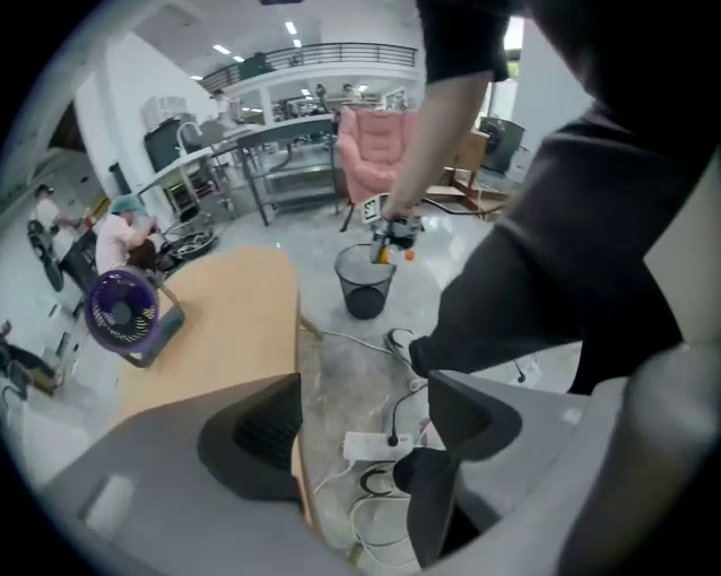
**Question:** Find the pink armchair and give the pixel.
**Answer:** 374,146

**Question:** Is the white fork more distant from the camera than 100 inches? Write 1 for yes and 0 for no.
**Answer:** I'd need a view that shows the white fork, and this one doesn't.

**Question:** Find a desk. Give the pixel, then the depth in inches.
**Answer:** 215,325, 10.0 inches

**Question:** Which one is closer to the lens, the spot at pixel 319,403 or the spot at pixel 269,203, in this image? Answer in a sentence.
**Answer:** When the spot at pixel 319,403 and the spot at pixel 269,203 are compared by distance to the camera, the closer is the spot at pixel 319,403.

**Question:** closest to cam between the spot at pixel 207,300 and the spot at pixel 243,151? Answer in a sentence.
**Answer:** Between the spot at pixel 207,300 and the spot at pixel 243,151, the lens is nearest to the spot at pixel 207,300.

